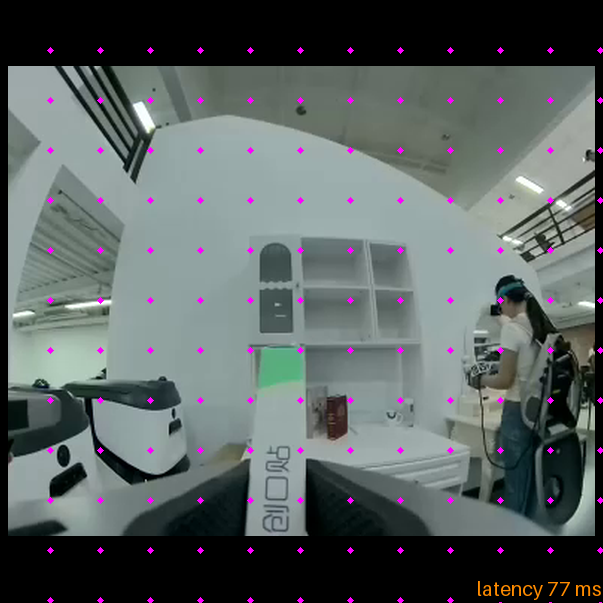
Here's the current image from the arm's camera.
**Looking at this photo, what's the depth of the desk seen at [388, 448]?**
0.86 m

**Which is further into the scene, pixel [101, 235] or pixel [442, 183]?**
pixel [442, 183]

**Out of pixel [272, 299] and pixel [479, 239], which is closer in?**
pixel [272, 299]

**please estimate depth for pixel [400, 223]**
1.85 m

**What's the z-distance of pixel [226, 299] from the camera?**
1.51 m

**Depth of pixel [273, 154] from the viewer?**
1.97 m

